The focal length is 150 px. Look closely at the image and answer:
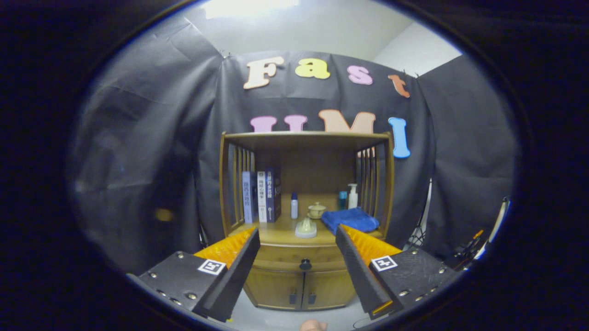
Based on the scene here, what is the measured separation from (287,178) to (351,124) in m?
0.495

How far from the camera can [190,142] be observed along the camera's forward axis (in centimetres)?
63.8

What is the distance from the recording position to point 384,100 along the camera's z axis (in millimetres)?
772

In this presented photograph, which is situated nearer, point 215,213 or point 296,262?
point 296,262

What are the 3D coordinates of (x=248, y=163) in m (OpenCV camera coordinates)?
(-0.221, -0.042, 0.656)

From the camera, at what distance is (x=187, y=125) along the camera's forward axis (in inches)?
22.36

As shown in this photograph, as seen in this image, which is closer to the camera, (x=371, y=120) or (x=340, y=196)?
(x=340, y=196)

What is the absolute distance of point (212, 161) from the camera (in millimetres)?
720

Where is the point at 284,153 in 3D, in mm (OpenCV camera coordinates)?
(-67, -105, 767)

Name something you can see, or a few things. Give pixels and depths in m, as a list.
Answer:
- countertop [276,233]: 0.492 m
- blue cloth [350,219]: 0.481 m

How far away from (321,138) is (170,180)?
0.694 m

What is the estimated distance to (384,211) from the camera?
0.431 meters

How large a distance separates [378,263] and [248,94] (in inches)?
38.88

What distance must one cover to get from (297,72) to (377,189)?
91.6cm

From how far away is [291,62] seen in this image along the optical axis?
785mm

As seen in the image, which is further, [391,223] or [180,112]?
[391,223]

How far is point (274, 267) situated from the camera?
15.60 inches

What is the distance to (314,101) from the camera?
77.2cm
